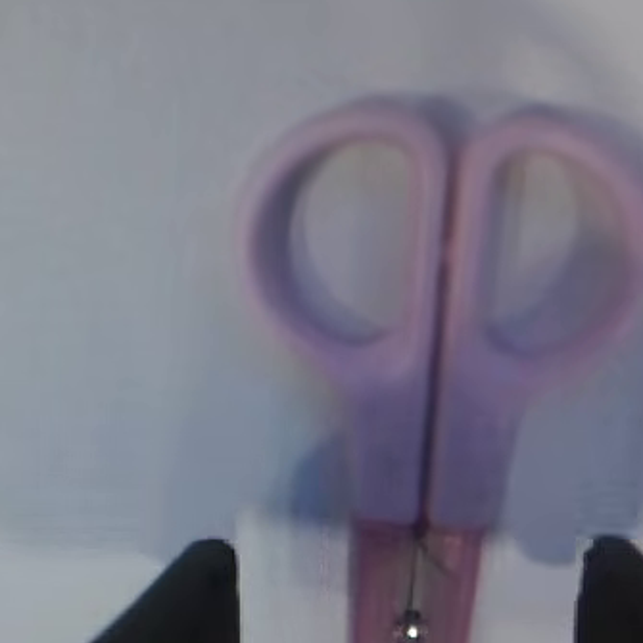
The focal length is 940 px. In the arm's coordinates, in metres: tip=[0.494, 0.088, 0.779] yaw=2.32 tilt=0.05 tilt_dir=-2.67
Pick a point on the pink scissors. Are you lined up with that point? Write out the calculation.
Pink scissors: at (436, 394)
Where the gripper would land: (407, 564)
Gap right in the image ≈ 0.004 m
Gap up in the image ≈ 0.025 m
Image right, in the arm's axes = (cos(yaw), sin(yaw)) = (cos(2.32), sin(2.32)) = (-0.681, 0.732)
Image up, in the arm's axes = (-sin(yaw), cos(yaw)) = (-0.732, -0.681)
Move = gap right * image right + gap up * image up = 0.004 * (-0.681, 0.732) + 0.025 * (-0.732, -0.681) = (-0.021, -0.014) m
New position = tip + move = (0.494, 0.088) + (-0.021, -0.014) = (0.473, 0.074) m
Length of the move = sqrt((-0.021)^2 + (-0.014)^2) = 0.025 m
Lined up (within 0.02 m)? 0.025 >= 0.02, so no
